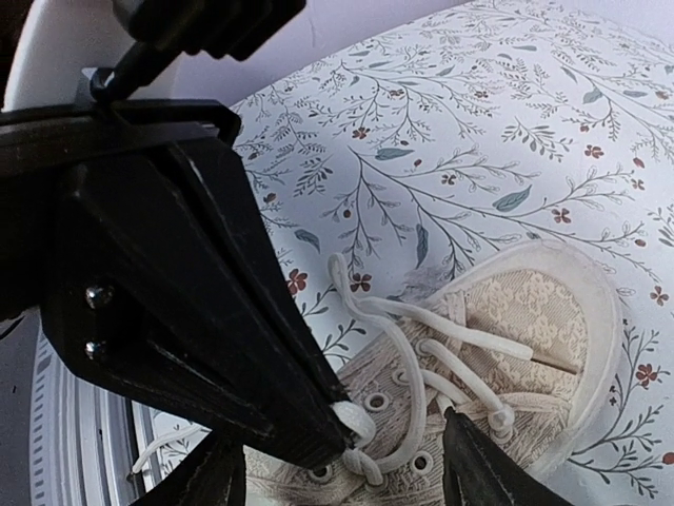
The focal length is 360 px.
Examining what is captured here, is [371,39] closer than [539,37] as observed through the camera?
No

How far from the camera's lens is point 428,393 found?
0.118 metres

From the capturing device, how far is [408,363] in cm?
12.5

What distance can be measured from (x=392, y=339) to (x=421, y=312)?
0.053ft

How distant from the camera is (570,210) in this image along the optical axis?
0.667ft

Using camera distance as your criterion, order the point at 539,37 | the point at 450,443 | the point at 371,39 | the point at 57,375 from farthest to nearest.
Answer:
the point at 371,39, the point at 539,37, the point at 57,375, the point at 450,443

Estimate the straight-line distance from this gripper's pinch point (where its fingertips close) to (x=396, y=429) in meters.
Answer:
0.023

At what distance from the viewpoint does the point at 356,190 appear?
27.6 cm

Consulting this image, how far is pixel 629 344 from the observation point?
142 mm

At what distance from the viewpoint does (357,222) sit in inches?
10.05

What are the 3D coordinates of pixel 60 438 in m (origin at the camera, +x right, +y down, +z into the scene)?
(-0.236, 0.159, 0.212)

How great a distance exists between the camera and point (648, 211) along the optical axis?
180 millimetres

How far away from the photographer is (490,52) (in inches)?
14.19

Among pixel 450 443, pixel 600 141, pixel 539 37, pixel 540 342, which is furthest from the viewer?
pixel 539 37

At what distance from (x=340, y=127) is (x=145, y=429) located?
0.313 metres

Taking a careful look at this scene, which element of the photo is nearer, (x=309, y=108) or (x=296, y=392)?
(x=296, y=392)

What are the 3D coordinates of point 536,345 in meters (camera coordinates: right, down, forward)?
(0.081, 0.039, 0.129)

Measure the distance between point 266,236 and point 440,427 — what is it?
85mm

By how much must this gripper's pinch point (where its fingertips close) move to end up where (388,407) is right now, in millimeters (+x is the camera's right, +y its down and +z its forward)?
(16, 2, 22)

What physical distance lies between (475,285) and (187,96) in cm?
52.0

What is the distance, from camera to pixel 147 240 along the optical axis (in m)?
0.057

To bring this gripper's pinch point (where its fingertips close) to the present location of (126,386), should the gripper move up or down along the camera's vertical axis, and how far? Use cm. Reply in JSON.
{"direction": "up", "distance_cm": 1.9}

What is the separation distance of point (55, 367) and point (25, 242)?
0.326 meters

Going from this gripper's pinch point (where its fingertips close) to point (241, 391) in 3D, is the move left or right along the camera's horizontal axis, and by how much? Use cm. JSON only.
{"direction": "left", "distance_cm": 2.1}

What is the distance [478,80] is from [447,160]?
0.137 meters

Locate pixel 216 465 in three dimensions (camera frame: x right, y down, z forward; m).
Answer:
(-0.030, 0.053, 0.074)

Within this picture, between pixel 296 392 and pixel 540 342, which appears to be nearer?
pixel 296 392
